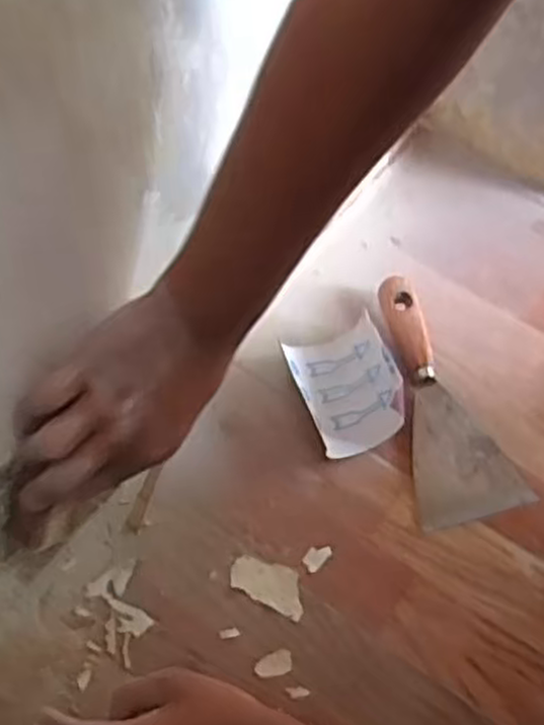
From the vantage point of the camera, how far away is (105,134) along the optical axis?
42.9 cm

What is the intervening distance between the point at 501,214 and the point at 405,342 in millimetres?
165

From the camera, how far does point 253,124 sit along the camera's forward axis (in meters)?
0.389

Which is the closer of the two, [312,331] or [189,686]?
[189,686]

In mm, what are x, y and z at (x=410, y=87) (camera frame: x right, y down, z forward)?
(61, -113, 358)

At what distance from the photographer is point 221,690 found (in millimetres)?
432

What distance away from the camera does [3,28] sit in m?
0.353

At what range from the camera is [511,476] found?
0.558m

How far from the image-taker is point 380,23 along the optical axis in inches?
13.39

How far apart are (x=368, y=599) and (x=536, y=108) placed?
42.8 cm

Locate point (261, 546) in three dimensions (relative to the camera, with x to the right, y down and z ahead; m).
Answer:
(-0.007, 0.131, 0.535)

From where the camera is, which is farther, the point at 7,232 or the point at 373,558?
the point at 373,558

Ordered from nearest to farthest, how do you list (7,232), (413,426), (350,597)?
(7,232) → (350,597) → (413,426)

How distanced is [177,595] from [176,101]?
29.9cm

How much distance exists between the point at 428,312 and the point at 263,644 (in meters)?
0.302

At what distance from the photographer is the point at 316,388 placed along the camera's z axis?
0.597 m

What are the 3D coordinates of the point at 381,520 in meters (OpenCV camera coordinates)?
(0.079, 0.115, 0.542)

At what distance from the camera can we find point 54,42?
0.379 metres

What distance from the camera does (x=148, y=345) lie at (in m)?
0.456

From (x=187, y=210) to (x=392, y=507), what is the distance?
0.240 m

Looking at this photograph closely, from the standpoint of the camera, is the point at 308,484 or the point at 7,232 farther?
the point at 308,484

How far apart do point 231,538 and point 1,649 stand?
16.7 cm

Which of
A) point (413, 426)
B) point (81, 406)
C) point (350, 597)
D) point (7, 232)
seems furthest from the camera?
point (413, 426)
